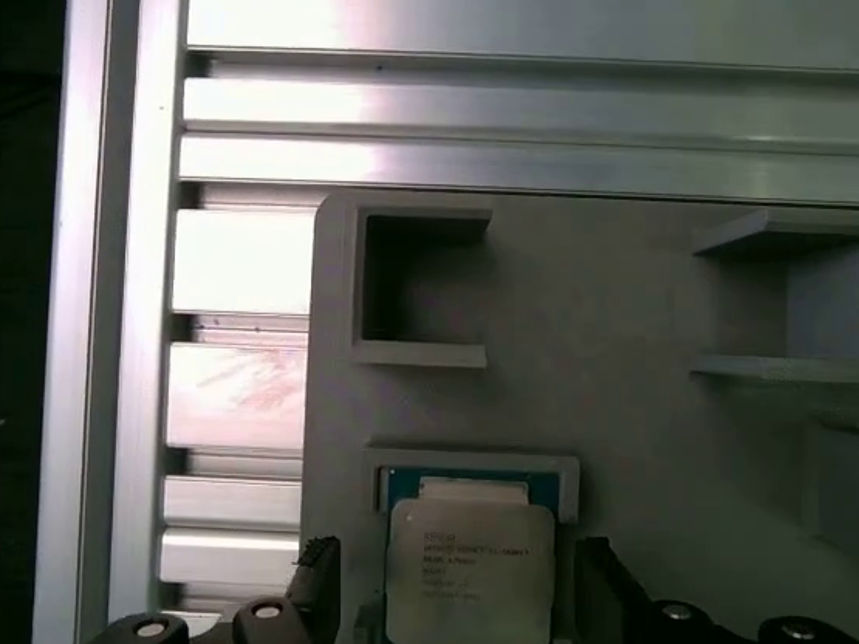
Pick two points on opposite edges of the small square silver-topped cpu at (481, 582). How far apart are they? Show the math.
Physical size ≈ 4.3 cm
Edge pixels: (387, 577), (553, 587)
Size in pixels = √((553 - 387)² + (587 - 577)²) = 166 px
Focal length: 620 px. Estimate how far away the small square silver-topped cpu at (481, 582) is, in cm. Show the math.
Depth = focal length · physical size / size in pixels = 620 · 4.3 / 166 = 16.1 cm
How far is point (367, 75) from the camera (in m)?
0.185
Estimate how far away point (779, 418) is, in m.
0.172
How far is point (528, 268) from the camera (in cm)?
17.5
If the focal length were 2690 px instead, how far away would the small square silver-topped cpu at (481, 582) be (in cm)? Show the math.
Depth = focal length · physical size / size in pixels = 2690 · 4.3 / 166 = 69.7 cm
